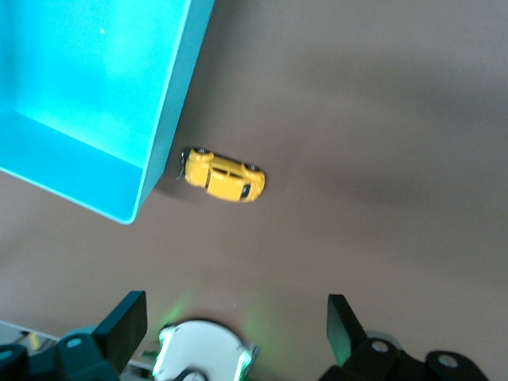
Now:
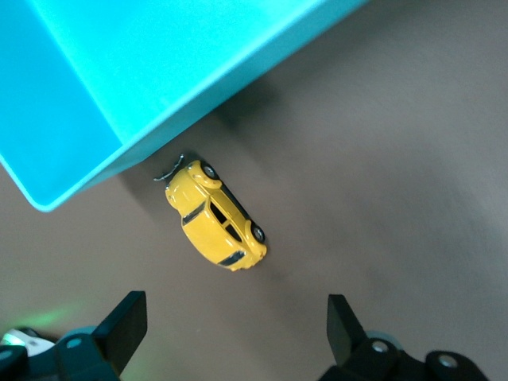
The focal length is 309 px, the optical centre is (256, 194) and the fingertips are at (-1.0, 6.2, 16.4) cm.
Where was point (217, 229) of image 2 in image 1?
[225, 179]
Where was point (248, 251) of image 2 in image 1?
[252, 181]
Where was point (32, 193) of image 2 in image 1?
[118, 216]
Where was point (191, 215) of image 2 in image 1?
[207, 182]
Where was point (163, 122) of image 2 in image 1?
[154, 141]
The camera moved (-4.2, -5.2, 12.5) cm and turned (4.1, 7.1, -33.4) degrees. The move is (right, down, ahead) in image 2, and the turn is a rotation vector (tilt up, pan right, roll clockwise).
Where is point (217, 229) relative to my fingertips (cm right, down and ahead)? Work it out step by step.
In image 1: (225, 179)
Lens distortion: small
Corrected for the turn = (225, 179) rotated by (-4.1, -7.1, 33.4) degrees = (195, 174)
Disparity in y = 174 - 229 = -55 px
Pixels from centre = 174 - 194 = -20 px
Depth = (focal length * move down - pixels from centre * move ahead) / disparity = (309 * (-5.2) - (-20) * 12.5) / (-55) = (-1606.8 - (-250)) / (-55) = -1356.8 / (-55) = 24.7 cm
Right of the camera = (x - centre x) * depth / focal length = (217 - 256) * 24.7 / 309 = -3.1 cm
Down from the camera = (y - centre y) * depth / focal length = (229 - 194) * 24.7 / 309 = 2.8 cm
From the fingertips = (right, down, depth) - fingertips = (-3.1, 2.8, 24.7) - (-1.0, 6.2, 16.4) = (-2.1, -3.4, 8.3) cm
If I closed now, would that point be between the fingertips? no
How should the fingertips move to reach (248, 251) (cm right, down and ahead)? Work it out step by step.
In image 1: (252, 181)
Lens distortion: small
Corrected for the turn = (252, 181) rotated by (-4.1, -7.1, 33.4) degrees = (217, 191)
Disparity in y = 191 - 251 = -60 px
Pixels from centre = 191 - 194 = -3 px
Depth = (focal length * move down - pixels from centre * move ahead) / disparity = (309 * (-5.2) - (-3) * 12.5) / (-60) = (-1606.8 - (-37.5)) / (-60) = -1569.3 / (-60) = 26.2 cm
Right of the camera = (x - centre x) * depth / focal length = (248 - 256) * 26.2 / 309 = -0.7 cm
Down from the camera = (y - centre y) * depth / focal length = (251 - 194) * 26.2 / 309 = 4.8 cm
From the fingertips = (right, down, depth) - fingertips = (-0.7, 4.8, 26.2) - (-1.0, 6.2, 16.4) = (0.3, -1.4, 9.8) cm
If I closed now, would that point be between the fingertips? no
